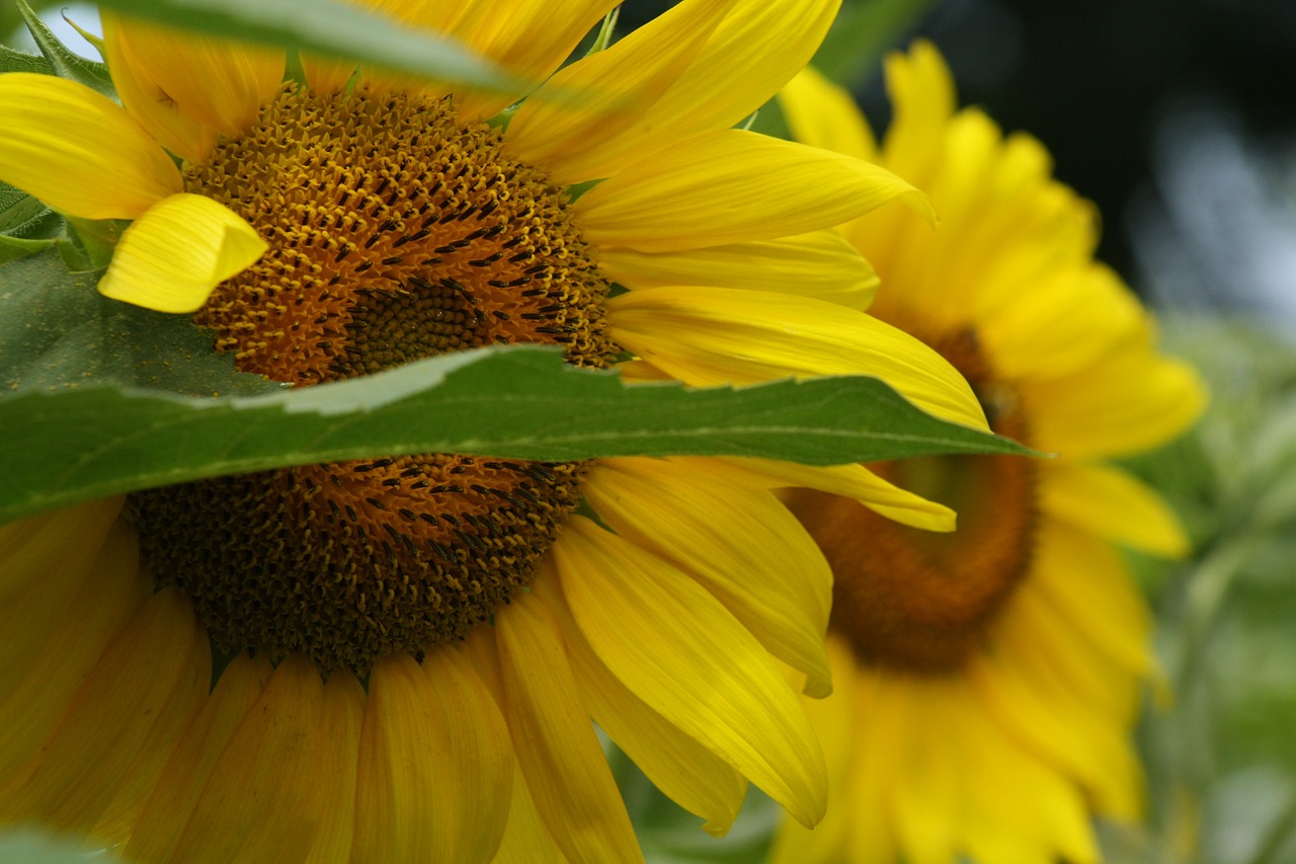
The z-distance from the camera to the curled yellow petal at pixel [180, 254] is 36.1 cm.
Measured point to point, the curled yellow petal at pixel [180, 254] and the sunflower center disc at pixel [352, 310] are 6.6 cm apart.
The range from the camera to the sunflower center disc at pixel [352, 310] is 42.3 cm.
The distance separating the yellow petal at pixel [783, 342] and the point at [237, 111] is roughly 12.8 cm.
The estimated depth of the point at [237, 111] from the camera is 41.0 cm.
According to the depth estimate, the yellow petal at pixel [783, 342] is 43.5 cm from the camera.
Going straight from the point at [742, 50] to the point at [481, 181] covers 6.5 cm.
